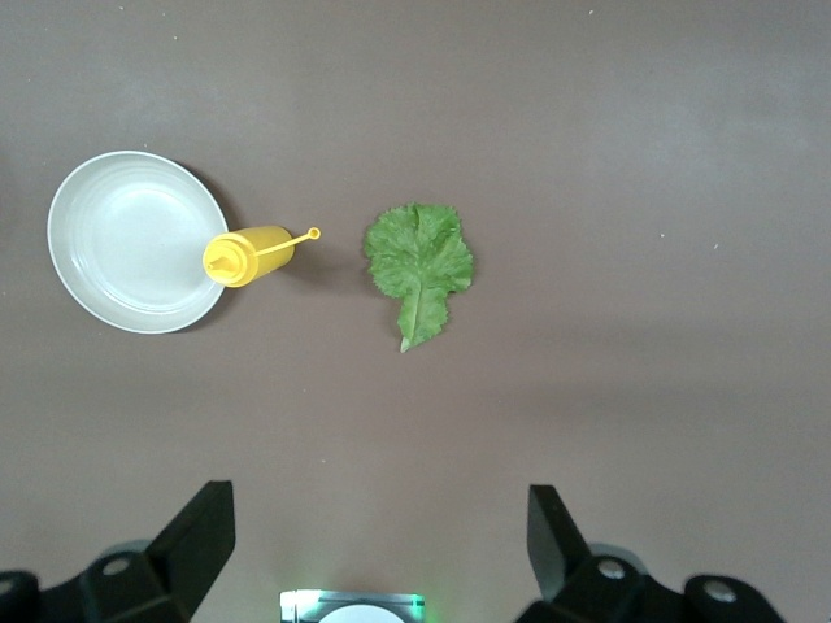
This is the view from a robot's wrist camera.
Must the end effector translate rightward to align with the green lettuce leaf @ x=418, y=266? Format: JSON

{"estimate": true}

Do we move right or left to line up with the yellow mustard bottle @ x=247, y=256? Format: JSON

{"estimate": "left"}

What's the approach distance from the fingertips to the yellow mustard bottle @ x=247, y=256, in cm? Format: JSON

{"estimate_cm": 27.2}

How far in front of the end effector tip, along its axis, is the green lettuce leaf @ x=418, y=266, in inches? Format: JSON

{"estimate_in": 16.0}

